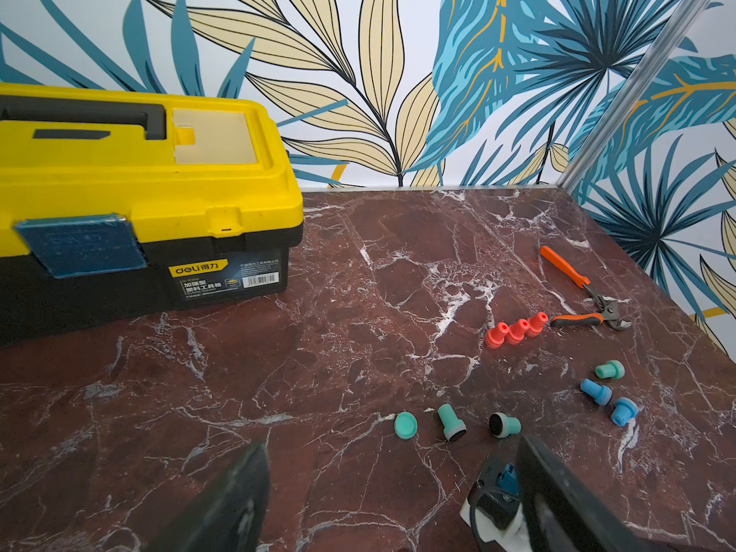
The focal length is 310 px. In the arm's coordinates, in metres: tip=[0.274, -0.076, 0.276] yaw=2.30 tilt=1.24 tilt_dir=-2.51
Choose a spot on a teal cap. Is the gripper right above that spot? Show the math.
Teal cap: at (404, 424)
Spot straight below the gripper: (313, 541)
Error right in the image ≈ 0.086 m
Error up in the image ≈ 0.102 m
Image right, in the arm's axes = (cos(yaw), sin(yaw)) = (cos(2.30), sin(2.30)) = (-0.666, 0.746)
Image up, in the arm's axes = (-sin(yaw), cos(yaw)) = (-0.746, -0.666)
Move = error right × image right + error up × image up = 0.086 × (-0.666, 0.746) + 0.102 × (-0.746, -0.666) = (-0.133, -0.004) m
New position = tip + move = (0.274, -0.076) + (-0.133, -0.004) = (0.141, -0.080) m
Distance to move = √((-0.133)² + (-0.004)²) = 0.133 m
Lined up (within 0.02 m)? 0.133 ≥ 0.02, so no
